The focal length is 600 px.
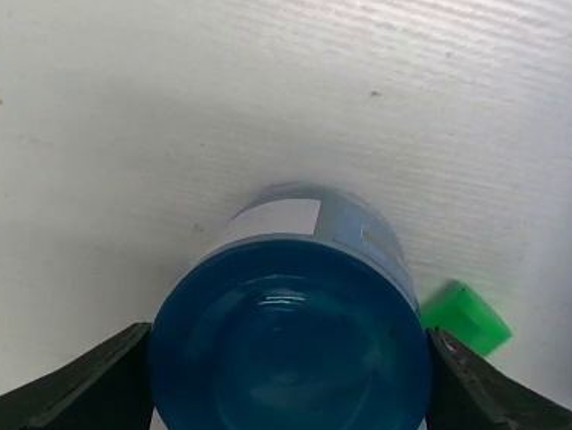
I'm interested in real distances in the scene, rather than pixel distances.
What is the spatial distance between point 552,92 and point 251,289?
125 millimetres

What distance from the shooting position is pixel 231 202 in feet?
0.679

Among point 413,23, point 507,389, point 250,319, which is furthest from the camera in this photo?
point 413,23

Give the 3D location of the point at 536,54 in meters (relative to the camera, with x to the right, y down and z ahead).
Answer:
(0.078, -0.050, 0.189)

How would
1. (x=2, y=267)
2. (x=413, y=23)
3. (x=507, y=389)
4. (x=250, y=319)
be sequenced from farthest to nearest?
(x=2, y=267) > (x=413, y=23) > (x=250, y=319) > (x=507, y=389)

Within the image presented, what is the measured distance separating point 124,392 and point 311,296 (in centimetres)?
4.3

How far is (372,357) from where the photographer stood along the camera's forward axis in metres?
0.128

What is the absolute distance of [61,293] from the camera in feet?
0.719

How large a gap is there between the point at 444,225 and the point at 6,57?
0.503 feet

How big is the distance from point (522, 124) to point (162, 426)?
0.562ft

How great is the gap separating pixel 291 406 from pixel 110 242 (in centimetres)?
10.8

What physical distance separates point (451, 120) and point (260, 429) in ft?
0.385

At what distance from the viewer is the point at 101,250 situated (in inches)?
8.43

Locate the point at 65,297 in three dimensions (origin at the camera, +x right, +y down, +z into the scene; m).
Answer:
(-0.080, 0.030, 0.219)

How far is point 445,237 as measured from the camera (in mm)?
205

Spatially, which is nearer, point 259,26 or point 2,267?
point 259,26

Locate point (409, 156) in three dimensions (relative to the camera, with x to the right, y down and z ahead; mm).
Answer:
(41, -19, 200)

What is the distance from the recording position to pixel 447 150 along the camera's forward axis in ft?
0.650

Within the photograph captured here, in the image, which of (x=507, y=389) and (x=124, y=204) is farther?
(x=124, y=204)

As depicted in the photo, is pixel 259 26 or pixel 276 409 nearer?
pixel 276 409

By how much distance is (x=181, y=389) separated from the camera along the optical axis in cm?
13.2

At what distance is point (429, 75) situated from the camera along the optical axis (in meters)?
0.193

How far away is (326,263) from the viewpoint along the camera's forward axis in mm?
125
